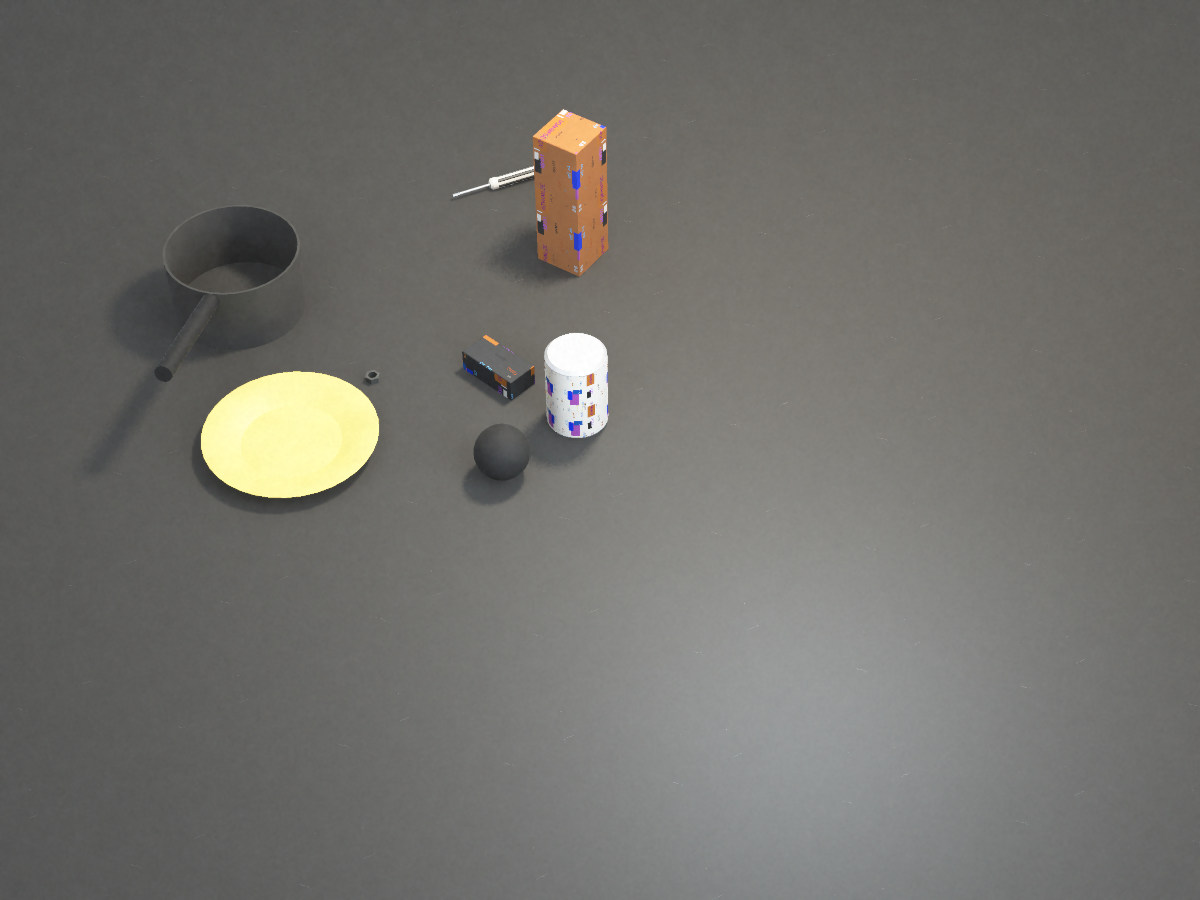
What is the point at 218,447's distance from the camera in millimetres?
2812

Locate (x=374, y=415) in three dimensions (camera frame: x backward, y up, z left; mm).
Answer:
(-2839, 41, 270)

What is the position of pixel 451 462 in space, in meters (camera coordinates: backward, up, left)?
(-2.807, -0.015, 0.176)

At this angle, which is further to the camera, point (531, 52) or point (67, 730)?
point (531, 52)

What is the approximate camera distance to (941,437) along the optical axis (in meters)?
2.824

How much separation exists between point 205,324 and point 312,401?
158mm

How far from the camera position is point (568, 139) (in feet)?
9.558

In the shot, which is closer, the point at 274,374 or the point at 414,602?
the point at 414,602

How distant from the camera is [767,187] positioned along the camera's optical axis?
10.354 ft

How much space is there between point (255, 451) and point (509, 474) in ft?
1.028

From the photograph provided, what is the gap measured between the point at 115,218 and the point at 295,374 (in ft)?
1.375

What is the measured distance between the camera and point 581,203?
9.702 ft

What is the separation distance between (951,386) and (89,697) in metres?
1.088

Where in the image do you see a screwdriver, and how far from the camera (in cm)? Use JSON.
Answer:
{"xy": [505, 179], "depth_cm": 315.3}

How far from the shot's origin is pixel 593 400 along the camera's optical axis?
2790 millimetres

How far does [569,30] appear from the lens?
134.28 inches

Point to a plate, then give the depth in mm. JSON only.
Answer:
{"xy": [289, 434], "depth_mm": 2838}

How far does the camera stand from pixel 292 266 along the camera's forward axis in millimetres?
2918

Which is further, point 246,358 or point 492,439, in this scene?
point 246,358
